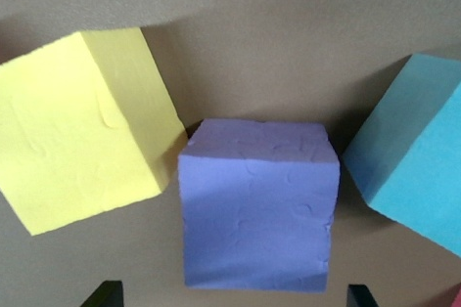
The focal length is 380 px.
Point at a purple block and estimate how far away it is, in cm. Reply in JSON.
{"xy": [259, 183], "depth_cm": 14.1}
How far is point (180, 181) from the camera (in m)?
0.142
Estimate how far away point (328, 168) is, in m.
0.139
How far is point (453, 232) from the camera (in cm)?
14.6
